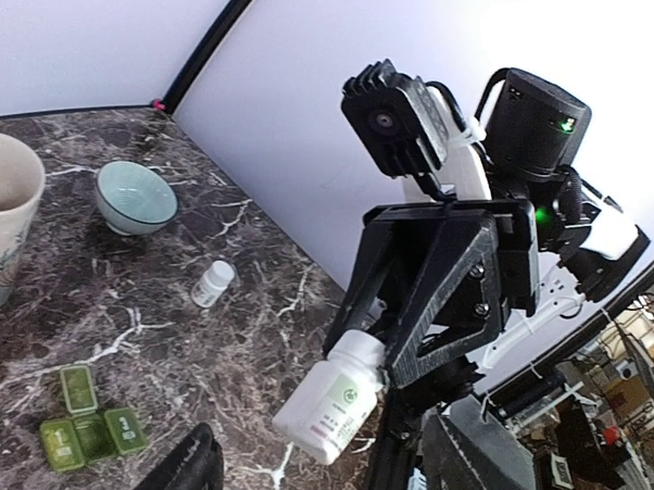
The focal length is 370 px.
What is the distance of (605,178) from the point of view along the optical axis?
1.882 feet

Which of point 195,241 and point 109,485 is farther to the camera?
point 195,241

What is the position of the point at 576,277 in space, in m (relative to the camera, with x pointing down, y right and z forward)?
(0.046, 0.349, 0.442)

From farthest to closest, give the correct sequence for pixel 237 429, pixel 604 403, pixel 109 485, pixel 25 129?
pixel 604 403 > pixel 25 129 > pixel 237 429 > pixel 109 485

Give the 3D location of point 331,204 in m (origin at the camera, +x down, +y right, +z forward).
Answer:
(-0.082, 0.010, 0.756)

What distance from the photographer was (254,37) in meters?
0.694

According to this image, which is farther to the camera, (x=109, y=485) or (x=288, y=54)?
(x=288, y=54)

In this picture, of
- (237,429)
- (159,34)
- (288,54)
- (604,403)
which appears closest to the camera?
(237,429)

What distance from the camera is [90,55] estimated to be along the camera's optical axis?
47.1 centimetres

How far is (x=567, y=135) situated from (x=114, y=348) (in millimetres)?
420

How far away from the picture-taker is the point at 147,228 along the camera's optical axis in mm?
398

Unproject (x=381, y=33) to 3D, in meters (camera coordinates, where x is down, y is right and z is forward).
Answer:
(-0.398, 0.106, 0.621)

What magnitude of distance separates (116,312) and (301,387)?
30.5cm

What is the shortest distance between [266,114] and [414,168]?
0.637 metres

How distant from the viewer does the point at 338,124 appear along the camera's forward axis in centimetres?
70.1

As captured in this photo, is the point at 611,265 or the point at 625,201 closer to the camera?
the point at 611,265

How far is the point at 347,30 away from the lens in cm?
63.9

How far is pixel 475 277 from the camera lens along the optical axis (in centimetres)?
16.0

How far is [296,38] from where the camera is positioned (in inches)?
26.43

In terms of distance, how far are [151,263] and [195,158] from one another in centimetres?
31.0

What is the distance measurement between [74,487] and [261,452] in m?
0.201

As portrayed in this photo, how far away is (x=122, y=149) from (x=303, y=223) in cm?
39.6

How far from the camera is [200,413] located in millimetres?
341
